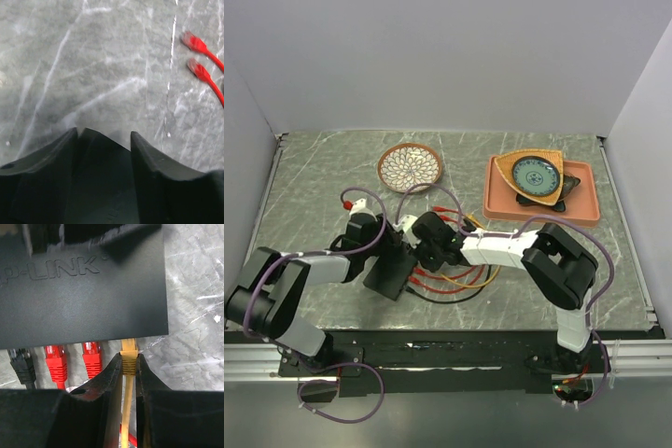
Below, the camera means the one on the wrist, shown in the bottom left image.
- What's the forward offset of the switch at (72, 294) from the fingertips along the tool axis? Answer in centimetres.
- 1.2 centimetres
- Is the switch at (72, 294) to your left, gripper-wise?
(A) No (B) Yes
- (B) Yes
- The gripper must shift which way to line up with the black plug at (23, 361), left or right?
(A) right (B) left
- (B) left
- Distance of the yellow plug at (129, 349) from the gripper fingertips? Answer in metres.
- 0.014 metres
